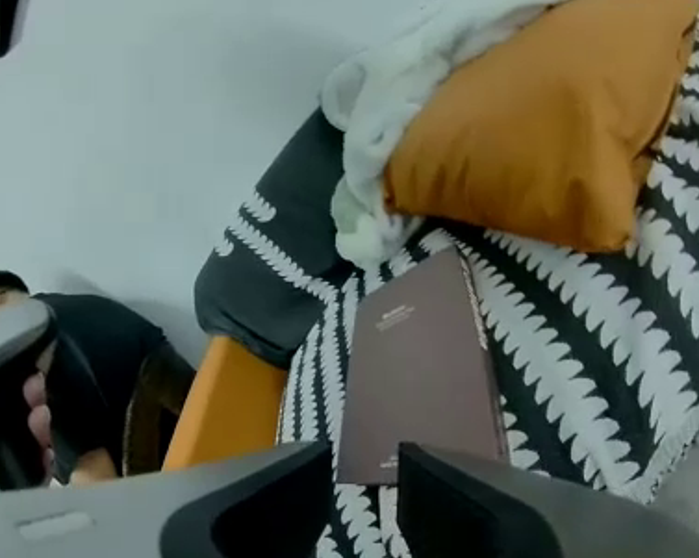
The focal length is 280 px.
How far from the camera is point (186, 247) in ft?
2.159

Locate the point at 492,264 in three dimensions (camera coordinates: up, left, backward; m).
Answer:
(0.017, -0.148, -0.274)

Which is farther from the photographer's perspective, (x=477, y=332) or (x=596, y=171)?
(x=477, y=332)

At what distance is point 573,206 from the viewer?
0.509 ft

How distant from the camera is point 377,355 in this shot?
299 millimetres

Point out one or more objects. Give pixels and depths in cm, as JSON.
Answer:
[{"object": "book", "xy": [416, 364], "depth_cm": 24.9}]

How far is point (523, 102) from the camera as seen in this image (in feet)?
0.624

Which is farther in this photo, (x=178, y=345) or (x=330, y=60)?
(x=178, y=345)

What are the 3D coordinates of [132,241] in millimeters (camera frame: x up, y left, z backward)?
(103, 548, -630)

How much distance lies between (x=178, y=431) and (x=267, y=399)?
0.189 m

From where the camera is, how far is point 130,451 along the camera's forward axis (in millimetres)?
377

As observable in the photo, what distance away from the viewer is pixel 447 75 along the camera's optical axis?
0.347 meters

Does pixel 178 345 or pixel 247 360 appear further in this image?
pixel 178 345

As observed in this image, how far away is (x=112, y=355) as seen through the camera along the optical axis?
1.509 feet

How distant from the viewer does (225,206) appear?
633 millimetres

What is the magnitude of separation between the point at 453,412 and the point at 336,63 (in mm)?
665

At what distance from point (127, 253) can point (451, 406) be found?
0.807 meters

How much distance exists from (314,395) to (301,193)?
1.266ft
